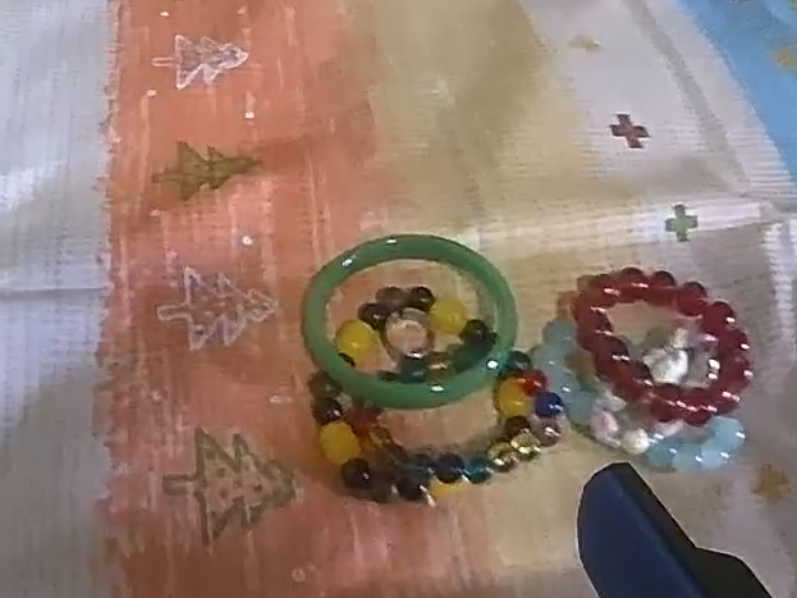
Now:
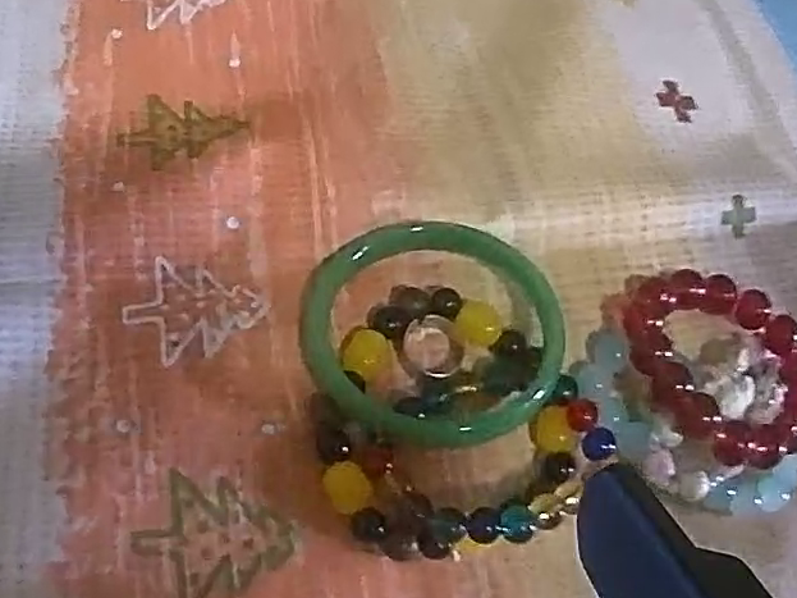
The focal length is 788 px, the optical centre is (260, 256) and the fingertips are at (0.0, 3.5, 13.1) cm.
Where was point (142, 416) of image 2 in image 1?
[173, 389]
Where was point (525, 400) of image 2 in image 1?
[482, 370]
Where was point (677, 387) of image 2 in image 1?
[614, 358]
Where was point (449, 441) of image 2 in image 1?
[422, 402]
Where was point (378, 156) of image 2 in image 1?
[366, 185]
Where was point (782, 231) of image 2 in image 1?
[723, 234]
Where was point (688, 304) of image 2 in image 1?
[633, 296]
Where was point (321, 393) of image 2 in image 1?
[320, 372]
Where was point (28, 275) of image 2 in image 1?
[82, 282]
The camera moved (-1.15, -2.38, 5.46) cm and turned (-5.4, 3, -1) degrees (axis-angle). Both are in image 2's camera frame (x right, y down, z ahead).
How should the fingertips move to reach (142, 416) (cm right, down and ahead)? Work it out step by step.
Same point in image 1: (173, 389)
Lens distortion: small
Without the rotation = (173, 389) rotated by (5.4, -3, 1) degrees = (130, 312)
Parallax in y = 312 - 416 = -104 px
Pixels from centre = 312 - 256 = 56 px
Depth = (focal length * move down - pixels from centre * move ahead) / parallax = (788 * (-2.38) - 56 * 5.46) / (-104) = (-1875.44 - 305.76) / (-104) = -2181.2 / (-104) = 21.0 cm
Right of the camera = (x - centre x) * depth / focal length = (142 - 260) * 21.0 / 788 = -3.1 cm
Down from the camera = (y - centre y) * depth / focal length = (416 - 256) * 21.0 / 788 = 4.3 cm
From the fingertips = (right, down, depth) - fingertips = (-3.1, 4.3, 21.0) - (0.0, 3.5, 13.1) = (-3.1, 0.8, 7.9) cm
Is that point where the fingertips would close? no
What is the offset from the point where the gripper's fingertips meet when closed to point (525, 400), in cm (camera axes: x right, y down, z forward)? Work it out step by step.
Same point in image 1: (482, 370)
Lens distortion: small
Without the rotation = (482, 370) rotated by (5.4, -3, 1) degrees = (435, 297)
Parallax in y = 297 - 400 = -103 px
Pixels from centre = 297 - 256 = 41 px
Depth = (focal length * move down - pixels from centre * move ahead) / parallax = (788 * (-2.38) - 41 * 5.46) / (-103) = (-1875.44 - 223.86) / (-103) = -2099.3 / (-103) = 20.4 cm
Right of the camera ≈ 7.2 cm
Down from the camera ≈ 3.9 cm
From the fingertips = (right, down, depth) - fingertips = (7.2, 3.9, 20.4) - (0.0, 3.5, 13.1) = (7.2, 0.4, 7.3) cm
Is that point where the fingertips would close? no
